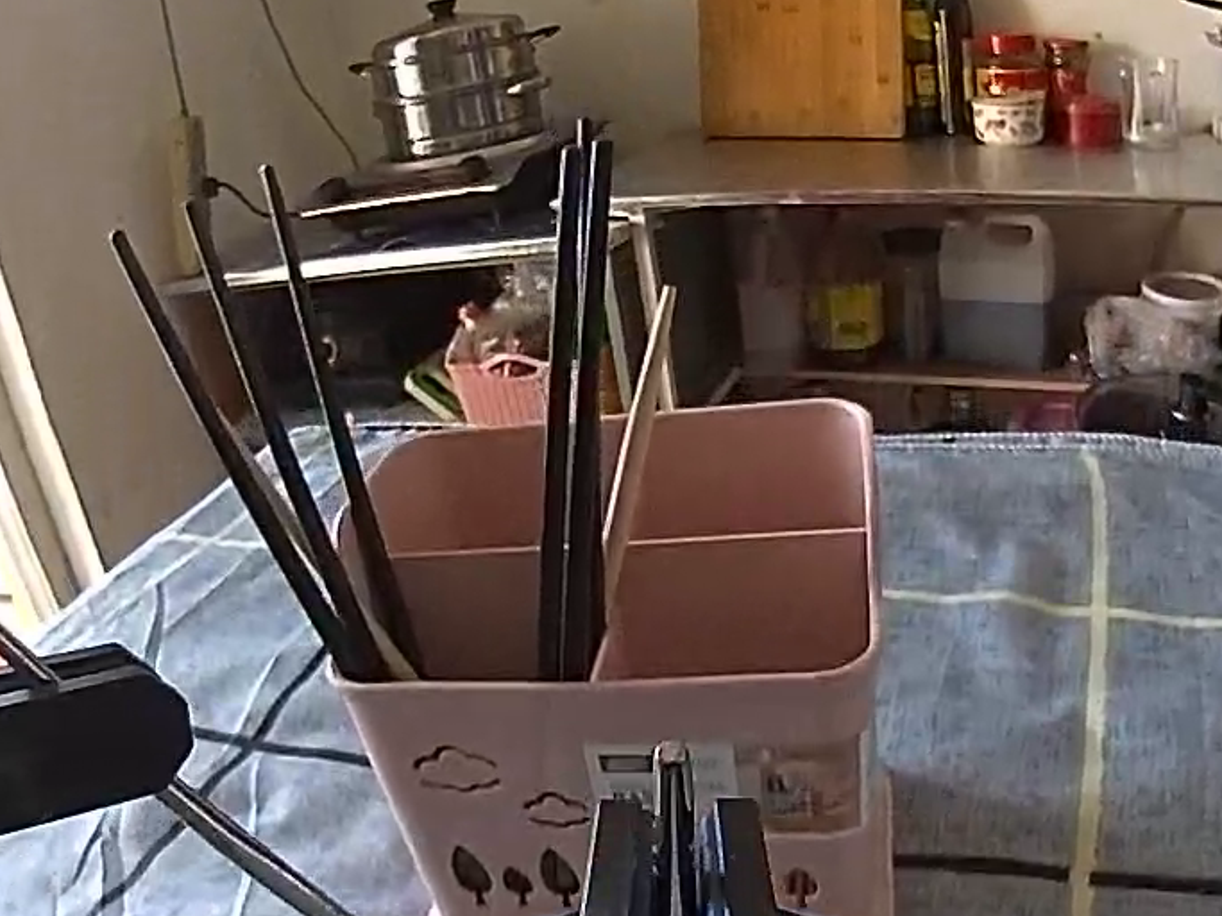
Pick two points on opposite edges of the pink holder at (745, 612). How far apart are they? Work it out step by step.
True size: about 13.6 cm
Opposite edges: (344, 698), (875, 674)
Size in the image = sqrt((875 - 344)^2 + (698 - 674)^2) = 532 px
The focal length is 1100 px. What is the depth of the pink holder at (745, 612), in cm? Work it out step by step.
Depth = focal length * true size / size in the image = 1100 * 13.6 / 532 = 28.1 cm
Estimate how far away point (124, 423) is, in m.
1.428
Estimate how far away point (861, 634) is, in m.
0.293
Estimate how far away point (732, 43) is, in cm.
146.4
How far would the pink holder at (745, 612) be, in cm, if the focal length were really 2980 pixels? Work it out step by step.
Depth = focal length * true size / size in the image = 2980 * 13.6 / 532 = 76.2 cm
